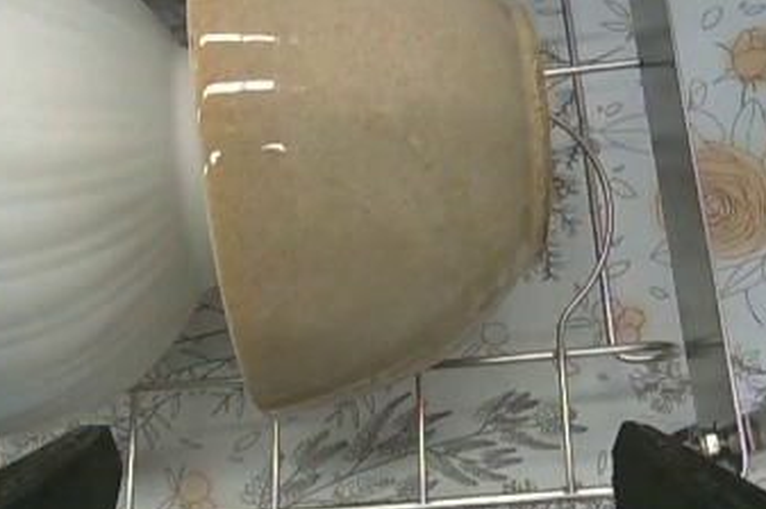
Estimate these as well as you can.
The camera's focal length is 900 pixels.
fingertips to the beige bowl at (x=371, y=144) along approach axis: 1.7 inches
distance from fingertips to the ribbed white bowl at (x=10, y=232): 2.9 inches
